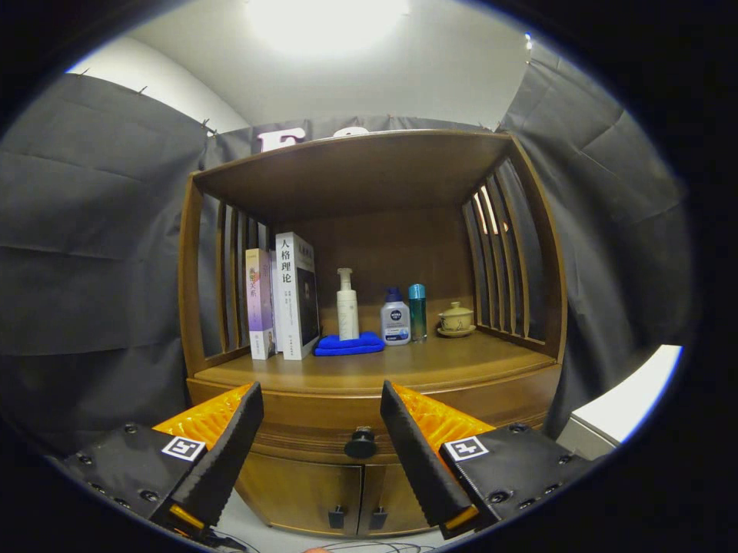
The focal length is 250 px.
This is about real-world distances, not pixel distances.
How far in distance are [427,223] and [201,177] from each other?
0.469m

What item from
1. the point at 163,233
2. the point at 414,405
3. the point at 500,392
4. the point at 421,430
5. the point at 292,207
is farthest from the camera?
the point at 163,233

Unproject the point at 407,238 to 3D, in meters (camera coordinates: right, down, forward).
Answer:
(0.087, -0.095, 0.545)

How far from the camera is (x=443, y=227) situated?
0.543 metres

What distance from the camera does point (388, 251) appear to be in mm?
543

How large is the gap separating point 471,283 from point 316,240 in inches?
14.24

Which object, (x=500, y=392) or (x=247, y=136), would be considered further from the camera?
(x=247, y=136)

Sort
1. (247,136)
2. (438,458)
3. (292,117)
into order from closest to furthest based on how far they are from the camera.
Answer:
(438,458), (247,136), (292,117)

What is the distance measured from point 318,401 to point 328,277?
350mm

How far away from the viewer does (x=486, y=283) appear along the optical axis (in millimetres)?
507

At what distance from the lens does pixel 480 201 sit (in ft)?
1.641

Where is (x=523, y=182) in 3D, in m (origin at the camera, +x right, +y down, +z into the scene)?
(0.252, -0.169, 0.316)

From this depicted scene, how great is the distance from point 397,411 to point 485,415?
0.597ft

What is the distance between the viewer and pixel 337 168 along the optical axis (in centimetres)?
38.6

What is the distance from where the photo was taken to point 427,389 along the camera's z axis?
0.760ft

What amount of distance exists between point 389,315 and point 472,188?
35.6 cm

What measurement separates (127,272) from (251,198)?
57.5cm

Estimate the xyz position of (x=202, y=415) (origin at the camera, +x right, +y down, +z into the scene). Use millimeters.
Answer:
(-74, 75, 80)

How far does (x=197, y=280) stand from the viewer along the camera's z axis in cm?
33.5

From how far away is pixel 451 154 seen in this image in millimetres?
369

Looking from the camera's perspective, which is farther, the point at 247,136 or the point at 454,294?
the point at 247,136

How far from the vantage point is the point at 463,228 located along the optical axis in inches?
21.32

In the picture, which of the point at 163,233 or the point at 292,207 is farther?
the point at 163,233
